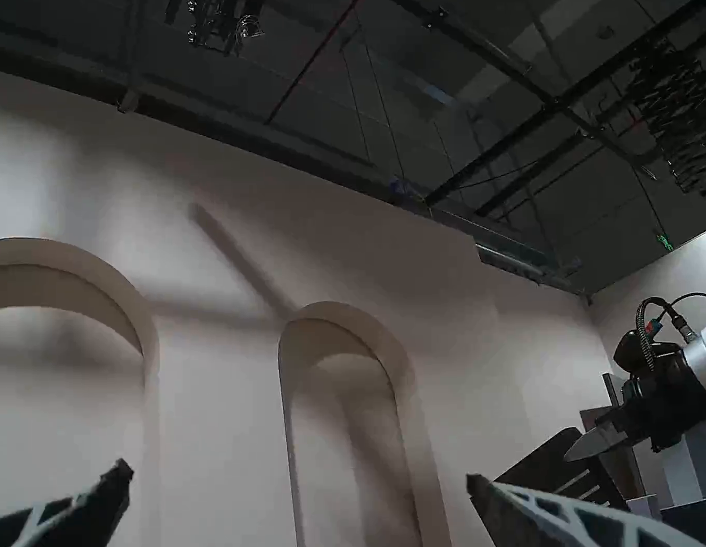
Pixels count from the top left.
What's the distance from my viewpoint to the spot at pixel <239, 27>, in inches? Somewhere near 41.6in.
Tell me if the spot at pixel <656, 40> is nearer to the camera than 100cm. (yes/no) no
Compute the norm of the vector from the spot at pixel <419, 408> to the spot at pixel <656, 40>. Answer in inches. Straight line: 76.3in.
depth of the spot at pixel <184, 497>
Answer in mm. That's 1506mm.
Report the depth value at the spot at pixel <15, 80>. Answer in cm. It's roughly 195.6cm from the lens.
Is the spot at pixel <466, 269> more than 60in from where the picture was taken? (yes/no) yes
